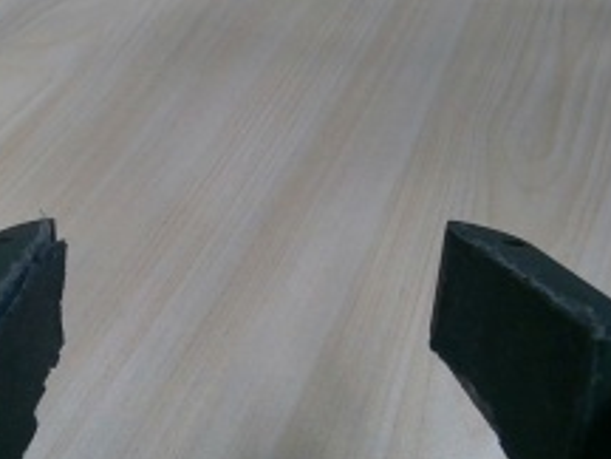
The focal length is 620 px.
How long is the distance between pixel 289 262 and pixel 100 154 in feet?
0.23

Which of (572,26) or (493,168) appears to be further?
(572,26)

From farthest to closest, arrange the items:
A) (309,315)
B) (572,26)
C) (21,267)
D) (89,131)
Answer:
(572,26)
(89,131)
(309,315)
(21,267)

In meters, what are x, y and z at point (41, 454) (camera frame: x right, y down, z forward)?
(-0.060, 0.052, 0.132)

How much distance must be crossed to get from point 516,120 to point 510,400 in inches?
5.79

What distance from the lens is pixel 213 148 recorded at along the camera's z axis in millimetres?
196

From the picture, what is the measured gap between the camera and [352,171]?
0.642 feet

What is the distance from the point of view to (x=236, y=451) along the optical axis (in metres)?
0.14

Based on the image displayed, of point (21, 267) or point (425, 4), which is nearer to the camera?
point (21, 267)

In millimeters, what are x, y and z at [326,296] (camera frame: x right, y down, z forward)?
(5, 18, 167)

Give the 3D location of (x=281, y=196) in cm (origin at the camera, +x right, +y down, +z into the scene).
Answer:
(-0.8, -1.0, 18.6)

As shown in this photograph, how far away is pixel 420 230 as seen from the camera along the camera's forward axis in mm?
184

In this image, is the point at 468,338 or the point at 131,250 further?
the point at 131,250

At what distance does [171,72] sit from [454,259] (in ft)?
0.48

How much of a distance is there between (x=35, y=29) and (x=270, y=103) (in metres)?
0.10

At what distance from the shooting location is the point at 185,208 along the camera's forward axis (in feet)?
0.59

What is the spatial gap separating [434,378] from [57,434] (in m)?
0.09

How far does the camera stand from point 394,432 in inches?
5.82

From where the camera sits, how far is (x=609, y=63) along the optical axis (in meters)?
0.24

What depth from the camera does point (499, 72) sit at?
0.761 ft

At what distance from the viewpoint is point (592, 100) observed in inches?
8.94

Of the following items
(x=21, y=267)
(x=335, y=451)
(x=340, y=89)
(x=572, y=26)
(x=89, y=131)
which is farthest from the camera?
(x=572, y=26)

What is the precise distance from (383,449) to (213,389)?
41 mm
